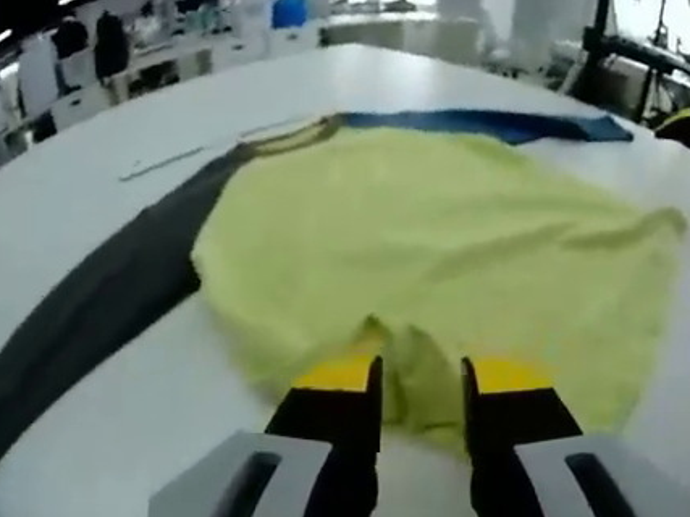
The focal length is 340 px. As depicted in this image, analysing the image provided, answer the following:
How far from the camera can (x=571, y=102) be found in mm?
472

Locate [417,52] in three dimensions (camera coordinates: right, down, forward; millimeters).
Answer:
(572, -1795, 2562)

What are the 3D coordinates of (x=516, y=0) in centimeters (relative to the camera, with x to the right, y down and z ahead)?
(203.5, -328.0, 304.0)

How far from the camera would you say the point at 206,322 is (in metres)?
0.201

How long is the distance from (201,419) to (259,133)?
362 mm

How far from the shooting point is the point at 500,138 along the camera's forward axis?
35.5 centimetres

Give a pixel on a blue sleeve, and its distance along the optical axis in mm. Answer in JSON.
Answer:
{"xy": [487, 123], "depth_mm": 386}

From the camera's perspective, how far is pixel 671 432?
0.098 metres

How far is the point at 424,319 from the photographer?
18.2 cm

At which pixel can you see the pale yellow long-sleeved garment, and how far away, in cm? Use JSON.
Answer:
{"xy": [438, 243], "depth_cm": 22.4}

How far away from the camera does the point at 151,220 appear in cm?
28.6

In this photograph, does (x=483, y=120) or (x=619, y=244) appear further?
(x=483, y=120)

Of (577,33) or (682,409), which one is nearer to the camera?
(682,409)

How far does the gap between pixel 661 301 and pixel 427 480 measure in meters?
0.192

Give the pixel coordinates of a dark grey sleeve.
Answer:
[92, 301]

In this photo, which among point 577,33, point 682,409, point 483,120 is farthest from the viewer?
point 577,33

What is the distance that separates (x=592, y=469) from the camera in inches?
1.82

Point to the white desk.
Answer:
(83, 399)

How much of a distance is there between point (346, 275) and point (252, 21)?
237.6 cm

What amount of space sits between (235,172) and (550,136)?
1.241 ft

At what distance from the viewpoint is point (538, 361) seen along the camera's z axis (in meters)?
0.153
